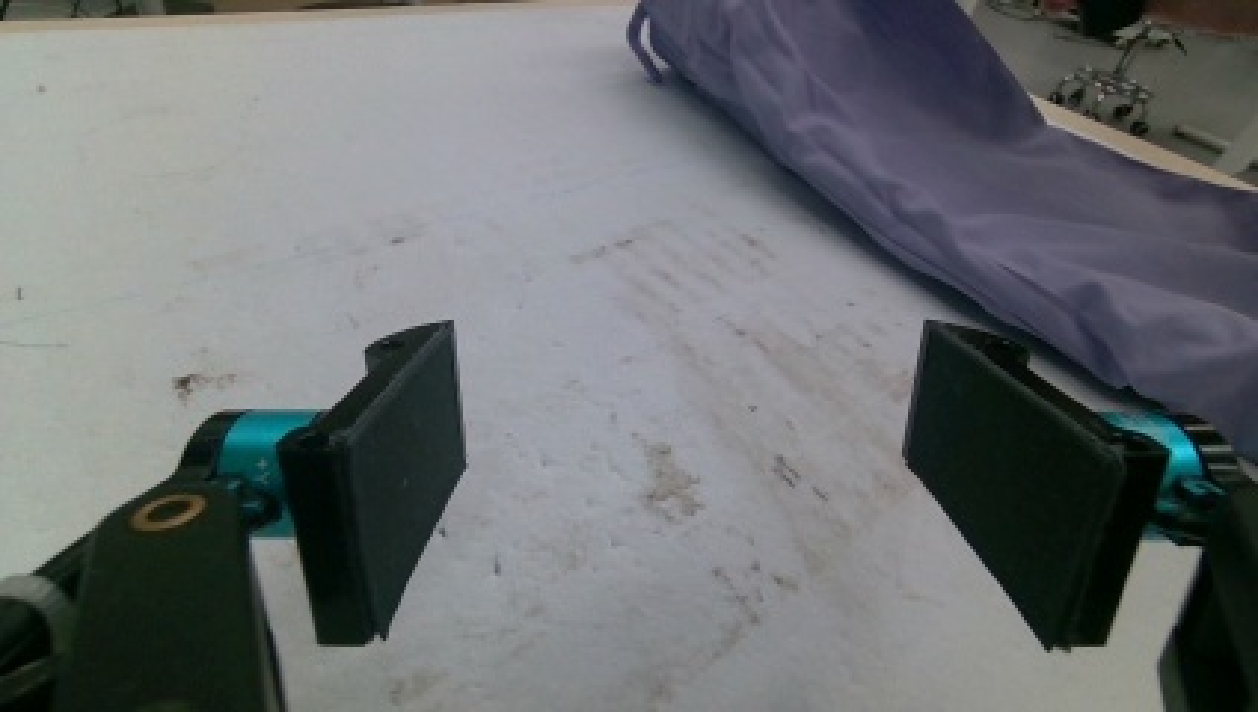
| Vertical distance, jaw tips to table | 4.4 cm |
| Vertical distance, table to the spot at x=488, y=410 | 0.0 cm |
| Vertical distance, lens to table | 12.4 cm |
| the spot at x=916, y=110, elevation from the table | 2.4 cm |
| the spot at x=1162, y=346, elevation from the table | 1.8 cm |
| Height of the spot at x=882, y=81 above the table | 3.2 cm |
